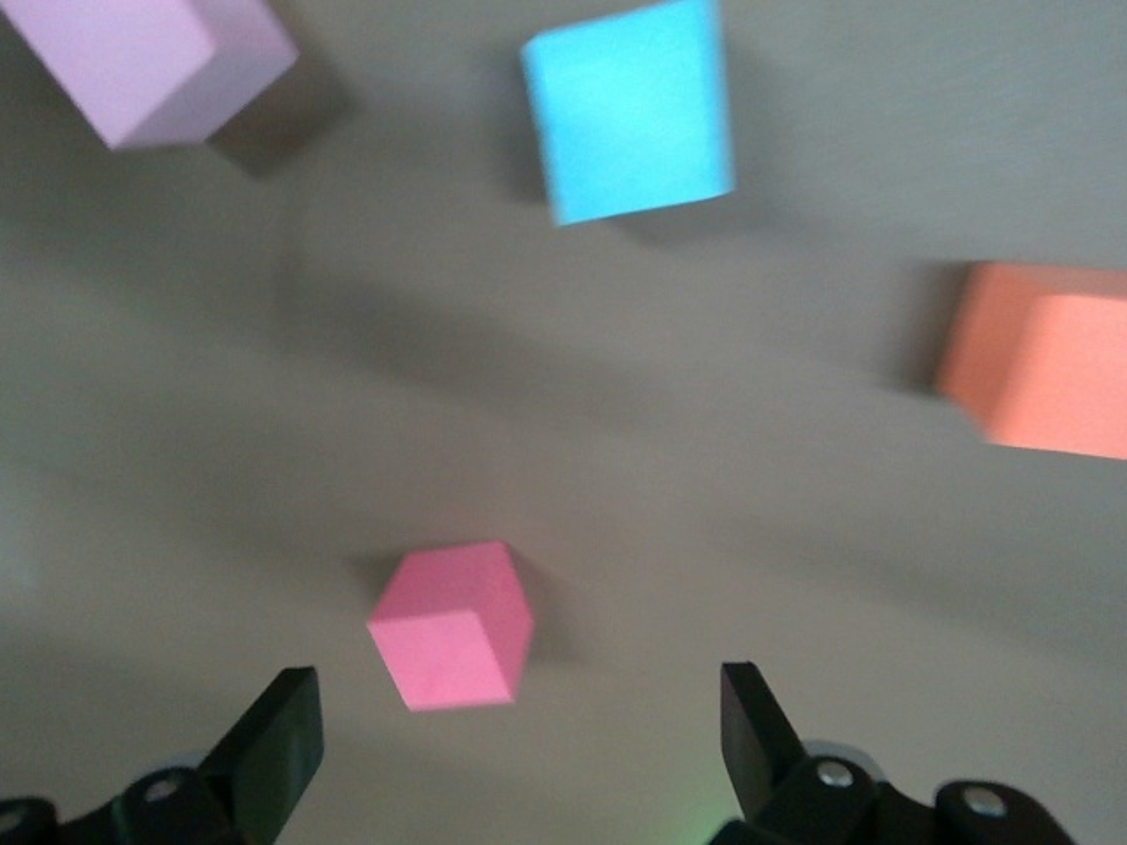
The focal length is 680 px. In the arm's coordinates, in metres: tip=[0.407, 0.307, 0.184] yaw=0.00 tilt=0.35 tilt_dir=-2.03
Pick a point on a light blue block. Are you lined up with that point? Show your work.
Light blue block: at (627, 92)
Going straight down, the gripper lands at: (602, 389)
Error right in the image ≈ 0.013 m
Error up in the image ≈ 0.129 m
Image right, in the arm's axes = (cos(yaw), sin(yaw)) = (cos(0.00), sin(0.00)) = (1.000, 0.000)
Image up, in the arm's axes = (-sin(yaw), cos(yaw)) = (0.000, 1.000)
Move = error right * image right + error up * image up = 0.013 * (1.000, 0.000) + 0.129 * (0.000, 1.000) = (0.013, 0.129) m
New position = tip + move = (0.407, 0.307) + (0.013, 0.129) = (0.420, 0.436) m
Distance to move = sqrt(0.013^2 + 0.129^2) = 0.130 m
Lined up (within 0.02 m)? 0.130 >= 0.02, so no
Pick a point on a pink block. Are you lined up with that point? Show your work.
Pink block: at (451, 620)
Going straight down, the gripper lands at: (602, 389)
Error right in the image ≈ -0.064 m
Error up in the image ≈ -0.095 m
Image right, in the arm's axes = (cos(yaw), sin(yaw)) = (cos(0.00), sin(0.00)) = (1.000, 0.000)
Image up, in the arm's axes = (-sin(yaw), cos(yaw)) = (0.000, 1.000)
Move = error right * image right + error up * image up = -0.064 * (1.000, 0.000) + (-0.095) * (0.000, 1.000) = (-0.064, -0.095) m
New position = tip + move = (0.407, 0.307) + (-0.064, -0.095) = (0.343, 0.212) m
Distance to move = sqrt((-0.064)^2 + (-0.095)^2) = 0.115 m
Lined up (within 0.02 m)? 0.115 >= 0.02, so no
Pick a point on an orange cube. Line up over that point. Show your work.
Orange cube: at (1034, 368)
Going straight down, the gripper lands at: (602, 389)
Error right in the image ≈ 0.160 m
Error up in the image ≈ 0.040 m
Image right, in the arm's axes = (cos(yaw), sin(yaw)) = (cos(0.00), sin(0.00)) = (1.000, 0.000)
Image up, in the arm's axes = (-sin(yaw), cos(yaw)) = (0.000, 1.000)
Move = error right * image right + error up * image up = 0.160 * (1.000, 0.000) + 0.040 * (0.000, 1.000) = (0.160, 0.040) m
New position = tip + move = (0.407, 0.307) + (0.160, 0.040) = (0.567, 0.347) m
Distance to move = sqrt(0.160^2 + 0.040^2) = 0.165 m
Lined up to begin with (within 0.02 m)? 0.165 >= 0.02, so no
